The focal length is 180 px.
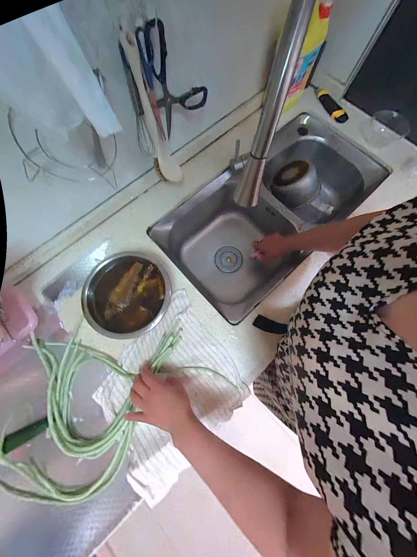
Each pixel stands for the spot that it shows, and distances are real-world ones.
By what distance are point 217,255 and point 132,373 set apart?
19.12 inches

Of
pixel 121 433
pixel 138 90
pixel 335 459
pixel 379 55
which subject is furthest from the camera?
pixel 379 55

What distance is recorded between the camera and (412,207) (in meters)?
0.22

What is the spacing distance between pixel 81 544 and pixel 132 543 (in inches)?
21.69

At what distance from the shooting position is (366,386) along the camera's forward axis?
0.15m

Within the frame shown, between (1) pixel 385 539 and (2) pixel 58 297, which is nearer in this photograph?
(1) pixel 385 539

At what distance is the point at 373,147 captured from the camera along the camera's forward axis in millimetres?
599

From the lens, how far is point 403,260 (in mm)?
183

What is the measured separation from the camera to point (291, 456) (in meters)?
0.80

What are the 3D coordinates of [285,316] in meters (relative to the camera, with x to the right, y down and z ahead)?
(0.195, 0.097, 0.468)

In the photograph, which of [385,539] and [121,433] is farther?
[121,433]

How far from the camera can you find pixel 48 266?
0.50m

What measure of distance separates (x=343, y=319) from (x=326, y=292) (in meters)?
0.04

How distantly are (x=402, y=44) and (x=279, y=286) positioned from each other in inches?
32.15

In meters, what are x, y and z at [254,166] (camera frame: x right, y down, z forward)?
(0.079, -0.190, 0.314)

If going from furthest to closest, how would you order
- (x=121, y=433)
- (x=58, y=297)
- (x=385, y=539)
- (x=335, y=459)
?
(x=58, y=297) > (x=121, y=433) > (x=335, y=459) > (x=385, y=539)

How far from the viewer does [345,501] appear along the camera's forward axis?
5.13 inches

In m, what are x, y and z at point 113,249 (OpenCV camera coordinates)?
(-0.266, -0.080, 0.515)

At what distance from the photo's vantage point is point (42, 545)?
58.7 centimetres

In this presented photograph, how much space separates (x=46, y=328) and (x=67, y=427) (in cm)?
22.8

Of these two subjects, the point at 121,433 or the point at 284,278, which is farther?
the point at 284,278

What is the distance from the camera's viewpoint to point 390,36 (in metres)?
0.52

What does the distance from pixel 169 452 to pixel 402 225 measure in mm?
540
